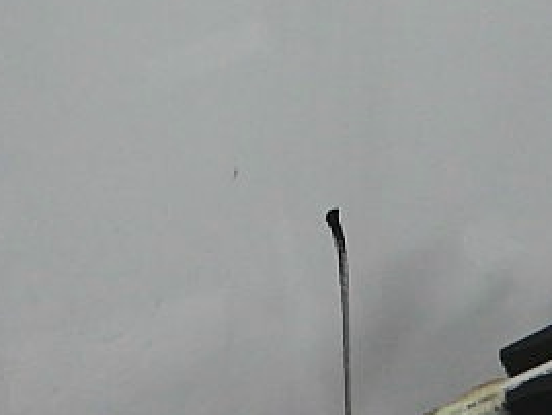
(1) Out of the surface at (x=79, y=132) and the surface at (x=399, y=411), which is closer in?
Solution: That would be the surface at (x=79, y=132).
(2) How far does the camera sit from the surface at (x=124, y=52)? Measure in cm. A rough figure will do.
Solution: Maybe 34 centimeters.
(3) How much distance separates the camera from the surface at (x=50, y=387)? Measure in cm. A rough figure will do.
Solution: It's 35 centimeters away.
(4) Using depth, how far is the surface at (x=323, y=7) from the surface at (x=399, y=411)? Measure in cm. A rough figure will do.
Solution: Roughly 20 centimeters in a straight line.
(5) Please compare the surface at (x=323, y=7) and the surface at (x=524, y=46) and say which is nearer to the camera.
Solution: That would be the surface at (x=323, y=7).
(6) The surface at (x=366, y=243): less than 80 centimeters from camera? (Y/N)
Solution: Y
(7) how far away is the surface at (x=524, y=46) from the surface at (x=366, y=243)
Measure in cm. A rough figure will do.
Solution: roughly 12 centimeters
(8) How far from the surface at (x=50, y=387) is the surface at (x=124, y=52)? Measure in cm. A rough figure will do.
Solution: About 12 centimeters.
